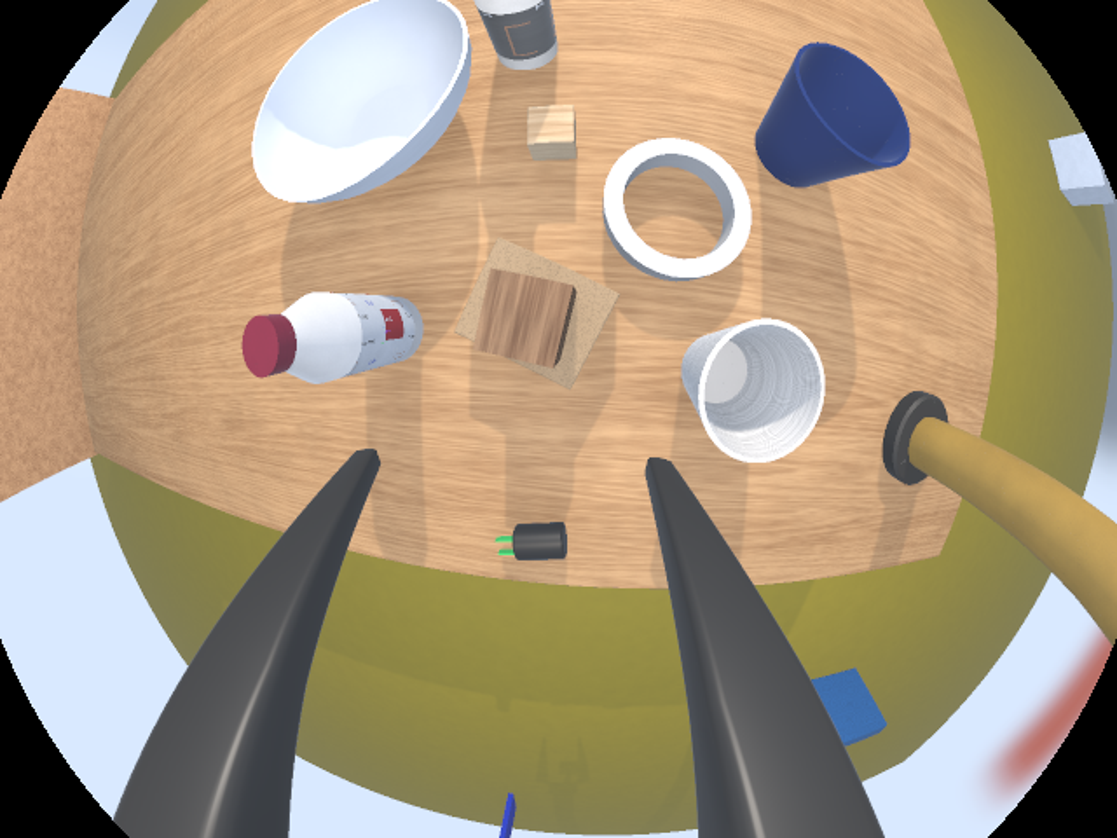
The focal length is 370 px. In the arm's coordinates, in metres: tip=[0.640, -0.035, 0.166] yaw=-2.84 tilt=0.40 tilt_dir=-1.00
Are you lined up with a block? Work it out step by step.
Block: pixel (524, 318)
Spot straight below the gripper: (557, 378)
Gap right in the picture: about -0.013 m
Gap up in the picture: about 0.036 m
Picture right, in the arm's axes = (cos(yaw), sin(yaw)) = (cos(-2.84), sin(-2.84)) = (-0.955, -0.297)
Picture up, in the arm's axes = (-sin(yaw), cos(yaw)) = (0.297, -0.955)
Move = gap right * picture right + gap up * picture up = -0.013 * (-0.955, -0.297) + 0.036 * (0.297, -0.955) = (0.023, -0.031) m
New position = tip + move = (0.640, -0.035) + (0.023, -0.031) = (0.663, -0.066) m
Length of the move = sqrt(0.023^2 + (-0.031)^2) = 0.039 m
Lined up (within 0.02 m)? 0.039 >= 0.02, so no
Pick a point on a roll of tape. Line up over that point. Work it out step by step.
Roll of tape: pixel (702, 170)
Spot straight below the gripper: (557, 378)
Gap right in the picture: about 0.095 m
Gap up in the picture: about 0.152 m
Picture right, in the arm's axes = (cos(yaw), sin(yaw)) = (cos(-2.84), sin(-2.84)) = (-0.955, -0.297)
Picture up, in the arm's axes = (-sin(yaw), cos(yaw)) = (0.297, -0.955)
Move = gap right * picture right + gap up * picture up = 0.095 * (-0.955, -0.297) + 0.152 * (0.297, -0.955) = (-0.046, -0.173) m
New position = tip + move = (0.640, -0.035) + (-0.046, -0.173) = (0.594, -0.208) m
Length of the move = sqrt((-0.046)^2 + (-0.173)^2) = 0.179 m
Lined up before moving (within 0.02 m)? 0.179 >= 0.02, so no
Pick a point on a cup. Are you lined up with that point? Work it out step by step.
Cup: pixel (756, 388)
Spot straight below the gripper: (557, 378)
Gap right in the picture: about 0.139 m
Gap up in the picture: about -0.001 m
Picture right, in the arm's axes = (cos(yaw), sin(yaw)) = (cos(-2.84), sin(-2.84)) = (-0.955, -0.297)
Picture up, in the arm's axes = (-sin(yaw), cos(yaw)) = (0.297, -0.955)
Move = gap right * picture right + gap up * picture up = 0.139 * (-0.955, -0.297) + (-0.001) * (0.297, -0.955) = (-0.133, -0.040) m
New position = tip + move = (0.640, -0.035) + (-0.133, -0.040) = (0.507, -0.075) m
Length of the move = sqrt((-0.133)^2 + (-0.040)^2) = 0.139 m
Lined up (within 0.02 m)? 0.139 >= 0.02, so no
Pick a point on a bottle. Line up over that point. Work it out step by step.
Bottle: pixel (332, 336)
Spot straight below the gripper: (557, 378)
Gap right in the picture: about -0.111 m
Gap up in the picture: about 0.031 m
Picture right, in the arm's axes = (cos(yaw), sin(yaw)) = (cos(-2.84), sin(-2.84)) = (-0.955, -0.297)
Picture up, in the arm's axes = (-sin(yaw), cos(yaw)) = (0.297, -0.955)
Move = gap right * picture right + gap up * picture up = -0.111 * (-0.955, -0.297) + 0.031 * (0.297, -0.955) = (0.115, 0.003) m
New position = tip + move = (0.640, -0.035) + (0.115, 0.003) = (0.755, -0.032) m
Length of the move = sqrt(0.115^2 + 0.003^2) = 0.115 m
Lined up before moving (within 0.02 m)? 0.115 >= 0.02, so no
